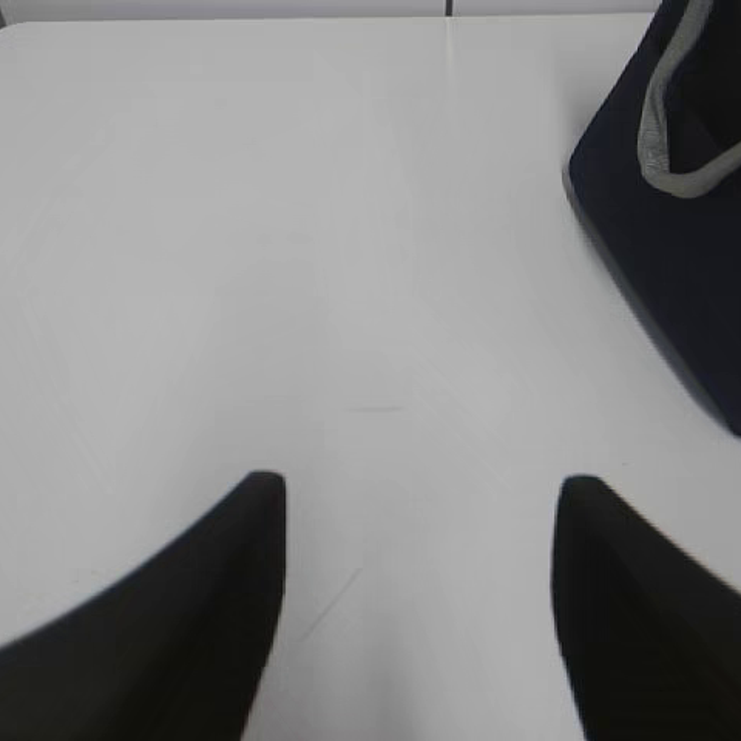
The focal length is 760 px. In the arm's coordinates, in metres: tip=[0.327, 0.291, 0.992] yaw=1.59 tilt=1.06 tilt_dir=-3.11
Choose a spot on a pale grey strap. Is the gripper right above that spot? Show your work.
Pale grey strap: pixel (678, 186)
Where the gripper would land: below the picture
Offset right in the picture ≈ 0.132 m
Offset up in the picture ≈ 0.269 m
Picture right, in the arm's axes = (cos(yaw), sin(yaw)) = (cos(1.59), sin(1.59)) = (-0.019, 1.000)
Picture up, in the arm's axes = (-sin(yaw), cos(yaw)) = (-1.000, -0.019)
Move = offset right * picture right + offset up * picture up = 0.132 * (-0.019, 1.000) + 0.269 * (-1.000, -0.019) = (-0.272, 0.127) m
Goal = tip + move = (0.327, 0.291) + (-0.272, 0.127) = (0.055, 0.418) m
Length of the move = sqrt((-0.272)^2 + 0.127^2) = 0.300 m
Lined up (within 0.02 m)? 0.300 >= 0.02, so no
